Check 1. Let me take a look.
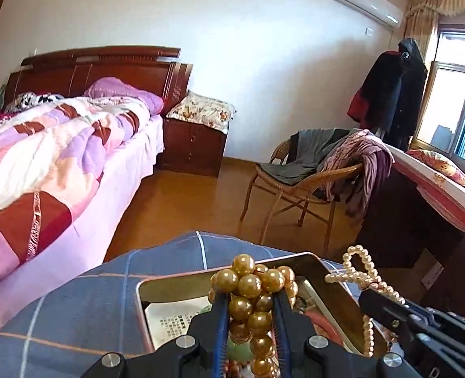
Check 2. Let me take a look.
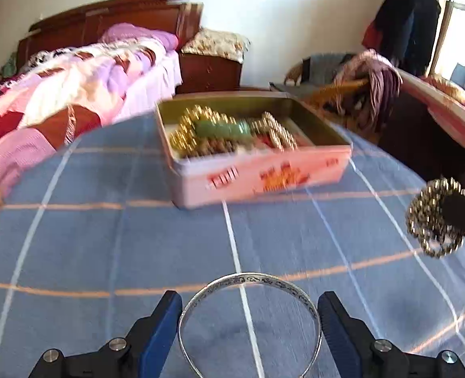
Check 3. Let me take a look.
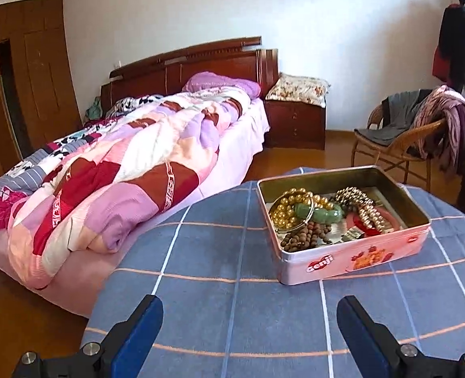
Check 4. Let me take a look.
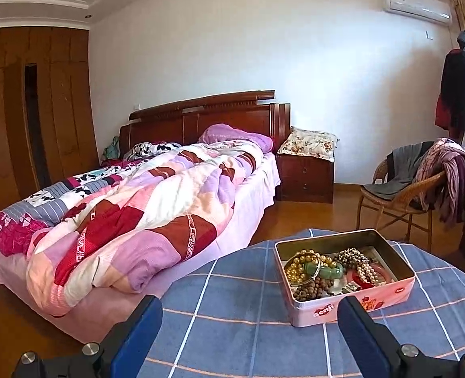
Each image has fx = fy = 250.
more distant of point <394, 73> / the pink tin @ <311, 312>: Point <394, 73>
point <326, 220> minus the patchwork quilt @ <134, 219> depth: 101.8 cm
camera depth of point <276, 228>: 184.0 cm
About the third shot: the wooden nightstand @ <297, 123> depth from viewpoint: 208.5 cm
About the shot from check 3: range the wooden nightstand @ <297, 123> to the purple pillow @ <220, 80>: 75.4 cm
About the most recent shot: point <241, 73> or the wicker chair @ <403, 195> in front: The wicker chair @ <403, 195>
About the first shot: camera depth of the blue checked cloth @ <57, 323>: 15.8 cm
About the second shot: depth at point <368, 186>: 27.5 cm
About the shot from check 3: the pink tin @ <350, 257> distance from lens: 23.0 cm
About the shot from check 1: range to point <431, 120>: 208.5 cm
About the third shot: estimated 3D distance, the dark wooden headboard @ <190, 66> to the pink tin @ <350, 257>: 246.7 cm
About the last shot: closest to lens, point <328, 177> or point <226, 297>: Point <226, 297>
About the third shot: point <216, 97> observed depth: 161.3 cm
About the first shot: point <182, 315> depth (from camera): 20.9 cm
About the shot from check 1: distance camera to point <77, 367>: 13.1 cm
